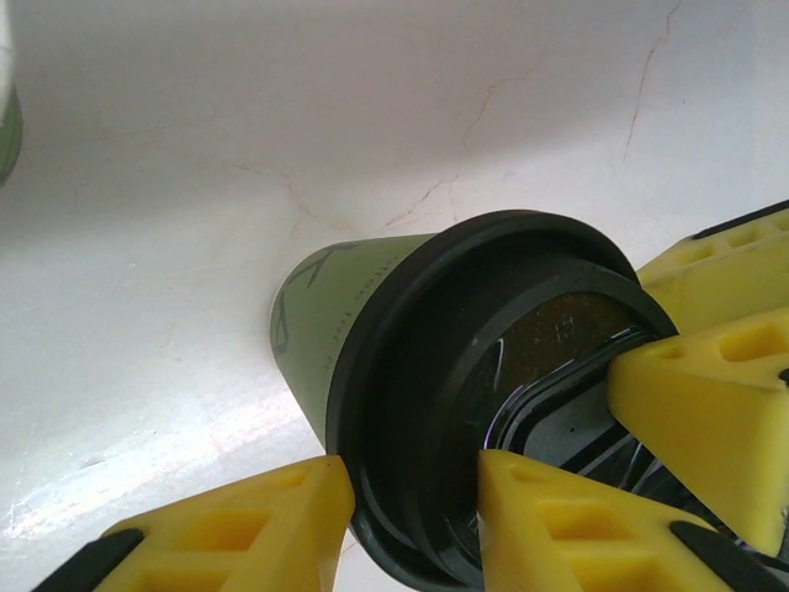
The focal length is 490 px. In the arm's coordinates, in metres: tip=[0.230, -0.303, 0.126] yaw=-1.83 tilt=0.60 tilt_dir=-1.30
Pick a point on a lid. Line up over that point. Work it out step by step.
Lid: at (432, 408)
Spot straight below the gripper: (403, 475)
Gap right in the image ~ 0.001 m
Gap up in the image ~ 0.017 m
Image right, in the arm's axes = (cos(yaw), sin(yaw)) = (cos(-1.83), sin(-1.83)) = (-0.256, -0.967)
Image up, in the arm's axes = (-sin(yaw), cos(yaw)) = (0.967, -0.256)
Move = gap right * image right + gap up * image up = 0.001 * (-0.256, -0.967) + 0.017 * (0.967, -0.256) = (0.016, -0.005) m
Target = tip + move = (0.230, -0.303) + (0.016, -0.005) = (0.246, -0.308) m
Distance to move = sqrt(0.016**2 + (-0.005)**2) = 0.017 m
Lined up already (within 0.02 m)? 0.017 < 0.02, so yes
